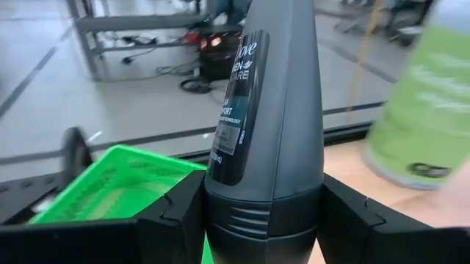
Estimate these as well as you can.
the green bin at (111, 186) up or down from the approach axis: down
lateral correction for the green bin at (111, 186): left
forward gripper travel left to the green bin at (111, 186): 12.7 cm
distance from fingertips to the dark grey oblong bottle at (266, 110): 4.3 cm
